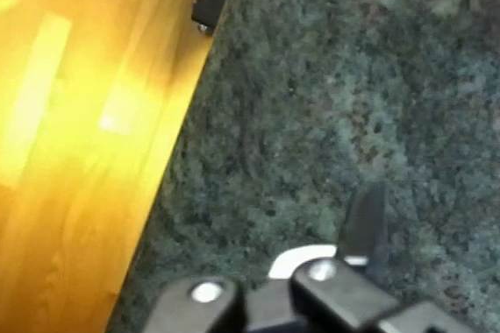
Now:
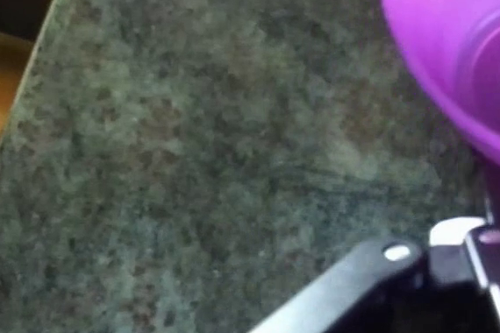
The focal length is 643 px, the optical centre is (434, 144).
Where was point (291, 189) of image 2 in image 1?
[473, 47]
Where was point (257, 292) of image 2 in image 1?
[441, 117]
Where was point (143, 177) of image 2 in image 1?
[362, 22]
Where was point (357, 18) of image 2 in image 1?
out of view
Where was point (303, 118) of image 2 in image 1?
out of view
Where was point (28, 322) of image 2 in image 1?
[276, 116]
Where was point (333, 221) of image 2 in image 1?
out of view
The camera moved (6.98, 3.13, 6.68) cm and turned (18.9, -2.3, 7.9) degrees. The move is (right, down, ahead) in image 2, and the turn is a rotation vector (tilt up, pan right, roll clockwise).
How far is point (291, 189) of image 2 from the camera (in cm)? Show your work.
In image 1: (473, 47)
Lens distortion: small
Without the rotation = (473, 47) rotated by (-18.9, 2.3, -7.9) degrees = (500, 254)
Disparity in x = 500 - 291 = 209 px
Pixels from centre = 500 - 434 = 66 px
Depth = (focal length * move right - pixels from centre * move ahead) / disparity = (643 * 6.98 - 66 * 6.68) / 209 = (4488.14 - 440.88) / 209 = 4047.26 / 209 = 19.4 cm
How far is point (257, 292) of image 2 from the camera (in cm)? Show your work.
In image 1: (441, 117)
Lens distortion: small
Without the rotation = (441, 117) rotated by (-18.9, 2.3, -7.9) degrees = (479, 331)
Disparity in x = 479 - 257 = 222 px
Pixels from centre = 479 - 434 = 45 px
Depth = (focal length * move right - pixels from centre * move ahead) / disparity = (643 * 6.98 - 45 * 6.68) / 222 = (4488.14 - 300.6) / 222 = 4187.54 / 222 = 18.9 cm
